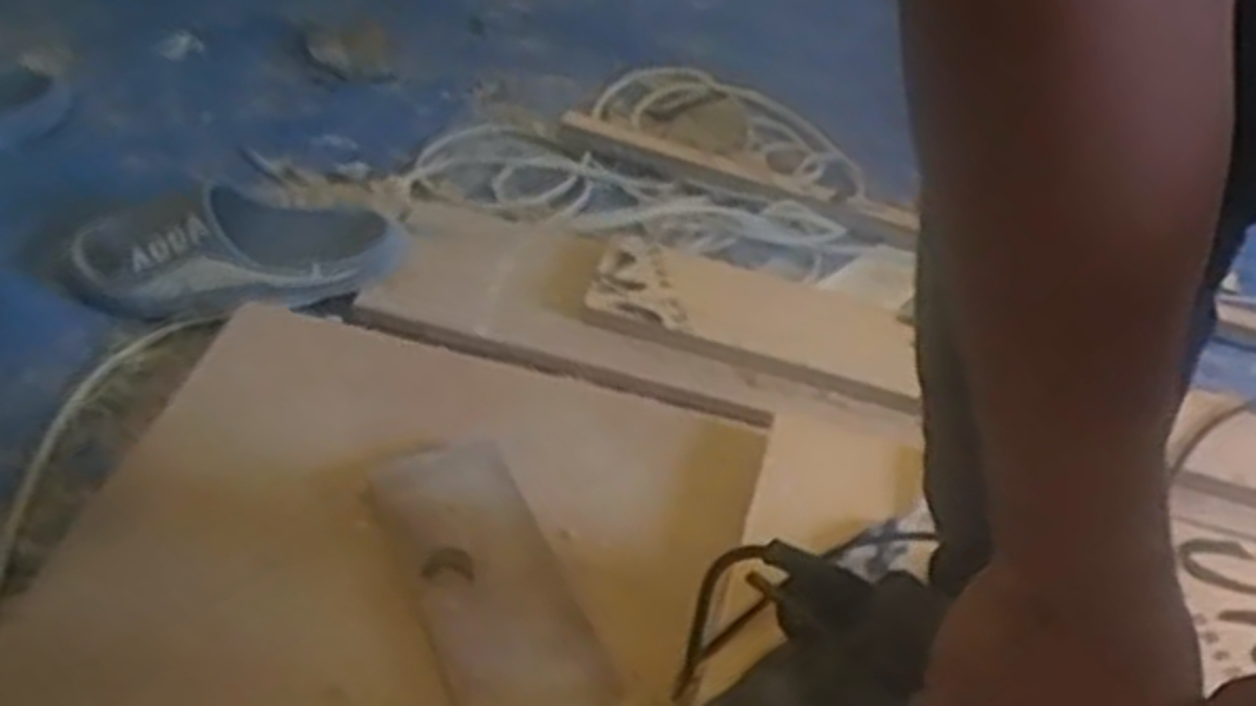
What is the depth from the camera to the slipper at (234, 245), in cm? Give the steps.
Edge pixels: (63, 265), (403, 232)
Actual span across the view: about 27.6 cm
Span in the image = sqrt((403 - 63)^2 + (265 - 232)^2) = 342 px
Focal length: about 1310 px
Distance from the camera = focal length * actual span / span in the image = 1310 * 27.6 / 342 = 105.7 cm
